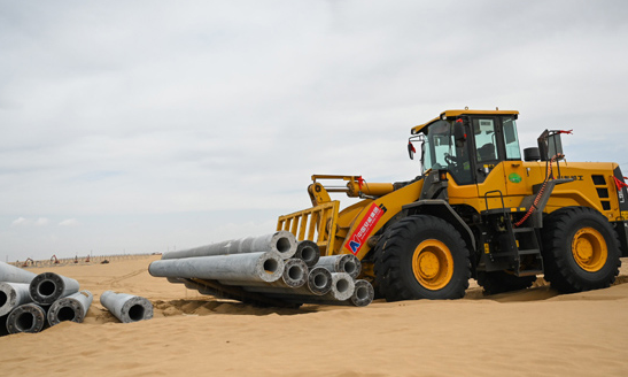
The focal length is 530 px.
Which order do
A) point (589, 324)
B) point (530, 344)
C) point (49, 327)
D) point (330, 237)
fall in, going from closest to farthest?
point (530, 344) → point (589, 324) → point (49, 327) → point (330, 237)

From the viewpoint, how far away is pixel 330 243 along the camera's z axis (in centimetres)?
953

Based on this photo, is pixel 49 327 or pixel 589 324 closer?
pixel 589 324

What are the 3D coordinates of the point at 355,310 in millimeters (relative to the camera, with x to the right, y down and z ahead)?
(604, 1761, 7681)

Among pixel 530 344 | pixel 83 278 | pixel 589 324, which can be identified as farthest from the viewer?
pixel 83 278

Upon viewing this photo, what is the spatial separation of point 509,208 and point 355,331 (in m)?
5.03

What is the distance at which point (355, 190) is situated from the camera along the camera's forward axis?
1041 centimetres

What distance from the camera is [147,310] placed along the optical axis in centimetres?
852

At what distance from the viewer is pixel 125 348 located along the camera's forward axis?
6084mm

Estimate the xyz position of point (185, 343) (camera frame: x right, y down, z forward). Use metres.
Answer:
(-1.47, 1.77, 6.21)

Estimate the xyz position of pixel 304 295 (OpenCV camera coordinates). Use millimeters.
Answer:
(-139, 1733, 8634)

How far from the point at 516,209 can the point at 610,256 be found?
2246 millimetres

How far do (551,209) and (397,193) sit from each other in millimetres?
3476

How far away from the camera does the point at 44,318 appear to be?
7.95 metres

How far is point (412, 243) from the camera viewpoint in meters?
8.69

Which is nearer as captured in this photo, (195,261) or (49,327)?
(49,327)

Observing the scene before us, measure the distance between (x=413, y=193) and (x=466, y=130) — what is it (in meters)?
1.69

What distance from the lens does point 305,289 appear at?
8.21m

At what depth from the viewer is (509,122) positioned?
10.7 metres

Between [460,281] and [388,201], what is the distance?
6.05 ft

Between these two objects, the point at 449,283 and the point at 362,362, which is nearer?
the point at 362,362

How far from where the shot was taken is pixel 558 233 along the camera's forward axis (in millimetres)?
9921

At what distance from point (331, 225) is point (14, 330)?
5.08 m
